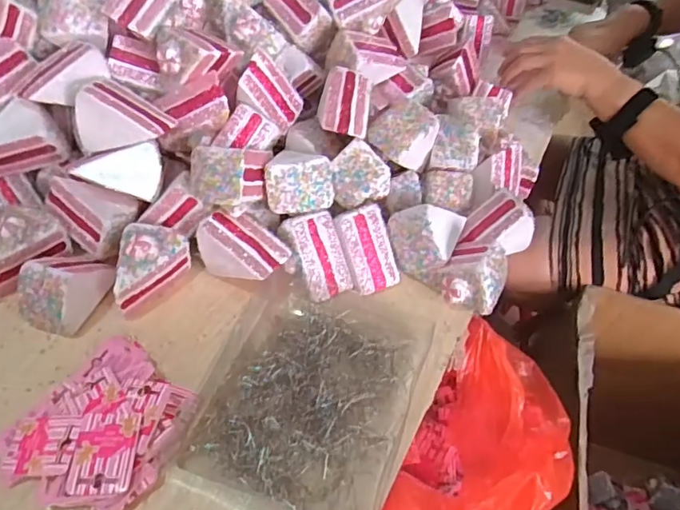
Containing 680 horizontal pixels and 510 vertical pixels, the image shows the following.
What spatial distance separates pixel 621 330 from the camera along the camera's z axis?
3.703ft

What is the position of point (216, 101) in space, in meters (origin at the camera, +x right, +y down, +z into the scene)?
(-0.130, -0.161, 0.541)

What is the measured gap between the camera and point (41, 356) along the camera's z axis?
0.485 metres

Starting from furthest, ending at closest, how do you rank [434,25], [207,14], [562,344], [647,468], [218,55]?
[647,468]
[562,344]
[434,25]
[207,14]
[218,55]

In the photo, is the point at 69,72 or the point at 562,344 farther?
the point at 562,344

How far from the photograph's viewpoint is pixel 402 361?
0.511m

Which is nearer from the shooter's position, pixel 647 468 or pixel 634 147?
pixel 634 147

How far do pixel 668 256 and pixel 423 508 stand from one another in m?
0.784

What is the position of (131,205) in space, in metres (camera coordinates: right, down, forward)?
(-0.230, -0.055, 0.562)

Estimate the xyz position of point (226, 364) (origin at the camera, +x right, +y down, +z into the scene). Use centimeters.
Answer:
(-10.9, 10.4, 49.2)

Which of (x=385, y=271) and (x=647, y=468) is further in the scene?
(x=647, y=468)

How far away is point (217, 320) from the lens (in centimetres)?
53.1

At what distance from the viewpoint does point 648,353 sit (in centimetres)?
118.6

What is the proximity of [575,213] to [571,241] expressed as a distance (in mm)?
85

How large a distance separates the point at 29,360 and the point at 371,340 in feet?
1.078

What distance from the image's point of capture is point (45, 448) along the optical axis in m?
0.405

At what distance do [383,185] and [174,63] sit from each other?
0.256 metres

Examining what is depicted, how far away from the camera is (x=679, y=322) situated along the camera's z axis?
108.0 cm

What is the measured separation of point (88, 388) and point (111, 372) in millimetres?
23

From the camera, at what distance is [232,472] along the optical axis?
42.7 cm

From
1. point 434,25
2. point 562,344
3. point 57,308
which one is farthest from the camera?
point 562,344

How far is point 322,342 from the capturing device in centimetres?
50.9

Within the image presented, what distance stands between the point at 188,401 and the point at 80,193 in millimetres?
251
